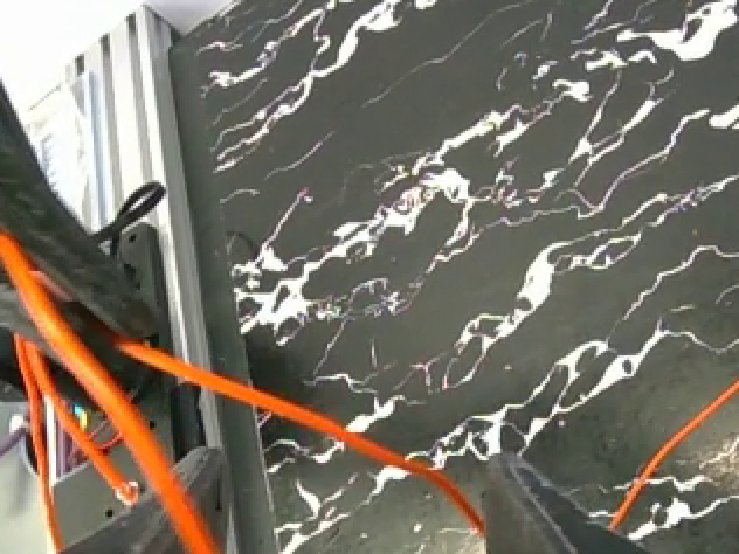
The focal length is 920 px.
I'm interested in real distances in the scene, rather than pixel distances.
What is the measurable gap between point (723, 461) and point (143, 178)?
43.5 cm

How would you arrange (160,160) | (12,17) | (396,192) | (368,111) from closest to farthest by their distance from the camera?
(396,192) < (368,111) < (160,160) < (12,17)

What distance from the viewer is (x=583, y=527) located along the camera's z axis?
0.105 meters

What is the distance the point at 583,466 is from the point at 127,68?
485 millimetres

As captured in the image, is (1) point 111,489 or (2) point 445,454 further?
(1) point 111,489

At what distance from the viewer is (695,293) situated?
391mm

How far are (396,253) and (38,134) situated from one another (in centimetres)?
39.5

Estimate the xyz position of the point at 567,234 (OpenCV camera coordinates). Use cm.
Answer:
(9.4, -1.9, 43.8)

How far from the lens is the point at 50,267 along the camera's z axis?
0.391ft

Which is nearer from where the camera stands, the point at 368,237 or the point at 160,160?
the point at 368,237

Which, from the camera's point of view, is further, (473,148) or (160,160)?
(160,160)

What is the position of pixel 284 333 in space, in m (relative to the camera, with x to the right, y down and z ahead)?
(-0.048, 0.032, 0.516)

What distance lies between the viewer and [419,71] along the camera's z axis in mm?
534

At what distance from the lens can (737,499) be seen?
349mm

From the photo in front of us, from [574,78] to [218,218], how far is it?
0.238m

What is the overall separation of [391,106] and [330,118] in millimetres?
44

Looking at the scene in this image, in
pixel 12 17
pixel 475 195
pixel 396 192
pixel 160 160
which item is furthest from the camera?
pixel 12 17

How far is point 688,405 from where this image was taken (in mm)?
374

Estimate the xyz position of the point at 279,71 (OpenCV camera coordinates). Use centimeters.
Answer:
(-5.9, -13.3, 60.7)

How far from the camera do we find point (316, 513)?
0.457 meters

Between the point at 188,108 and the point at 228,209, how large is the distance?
0.345ft

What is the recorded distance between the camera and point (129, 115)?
2.248 feet

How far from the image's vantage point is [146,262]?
0.585 metres
